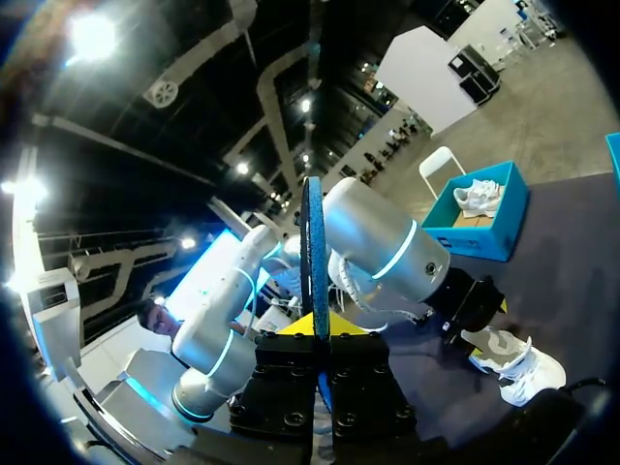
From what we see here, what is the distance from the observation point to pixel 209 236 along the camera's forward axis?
6.090 metres

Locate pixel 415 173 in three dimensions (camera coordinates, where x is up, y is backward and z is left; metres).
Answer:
(1.579, -4.482, -2.242)

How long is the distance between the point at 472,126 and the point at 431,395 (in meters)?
4.894

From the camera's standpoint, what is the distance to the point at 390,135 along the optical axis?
6.373 m

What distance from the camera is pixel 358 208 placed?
0.240 metres

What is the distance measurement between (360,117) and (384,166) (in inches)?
79.39

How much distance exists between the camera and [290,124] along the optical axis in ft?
20.644

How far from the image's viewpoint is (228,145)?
500.3 centimetres

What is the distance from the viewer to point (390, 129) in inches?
246.44

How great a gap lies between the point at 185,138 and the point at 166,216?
2.421 meters

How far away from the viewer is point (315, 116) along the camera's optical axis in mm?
6696

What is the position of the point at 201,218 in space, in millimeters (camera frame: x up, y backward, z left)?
(665, -5954, 4116)

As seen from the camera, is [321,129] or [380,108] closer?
[380,108]

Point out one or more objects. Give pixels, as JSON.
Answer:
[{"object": "insole", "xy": [314, 241]}]

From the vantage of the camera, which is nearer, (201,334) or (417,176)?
(201,334)

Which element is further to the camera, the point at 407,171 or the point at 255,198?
the point at 255,198

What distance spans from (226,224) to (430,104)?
287.98 inches

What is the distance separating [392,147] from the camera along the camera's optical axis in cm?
650.8
